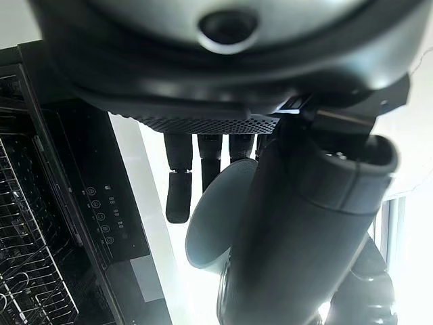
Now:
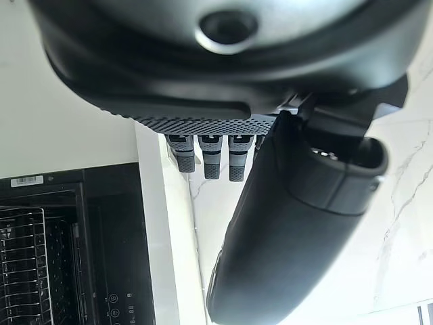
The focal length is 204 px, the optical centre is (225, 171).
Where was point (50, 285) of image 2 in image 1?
[21, 186]
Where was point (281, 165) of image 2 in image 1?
on the gripper
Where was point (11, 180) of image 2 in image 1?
out of view
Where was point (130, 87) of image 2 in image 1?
on the gripper
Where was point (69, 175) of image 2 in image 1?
[5, 59]
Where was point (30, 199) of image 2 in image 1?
out of view
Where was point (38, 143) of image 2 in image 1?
out of view
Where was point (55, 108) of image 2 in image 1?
out of view
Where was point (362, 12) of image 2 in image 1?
on the gripper
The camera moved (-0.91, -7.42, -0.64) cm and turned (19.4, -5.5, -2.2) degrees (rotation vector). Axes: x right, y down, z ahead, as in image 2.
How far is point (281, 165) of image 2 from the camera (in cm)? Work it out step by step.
Same point in image 1: it moves with the camera, so can't triangulate
Estimated depth: about 5.6 cm
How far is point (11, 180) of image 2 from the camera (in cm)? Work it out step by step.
Same point in image 1: out of view, so can't triangulate
Estimated depth: about 36.3 cm
